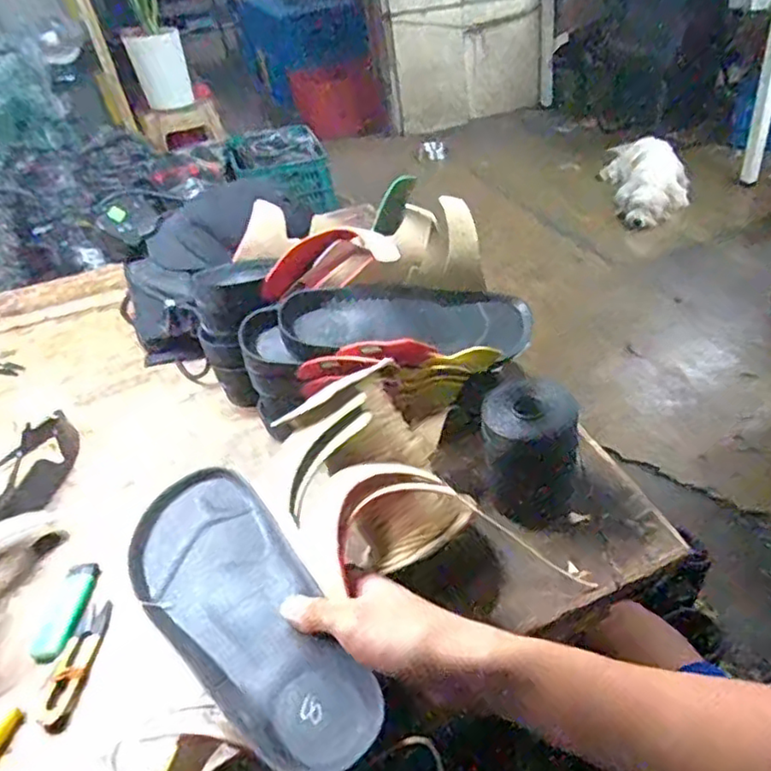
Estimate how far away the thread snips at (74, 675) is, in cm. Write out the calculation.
Opposite edges: (105, 601), (46, 732)
Physical size ≈ 10.9 cm
Size in the image = √((105 - 46)² + (732 - 601)²) = 144 px
Focal length ≈ 640 px
Distance = focal length · physical size / size in the image = 640 · 10.9 / 144 = 48.4 cm
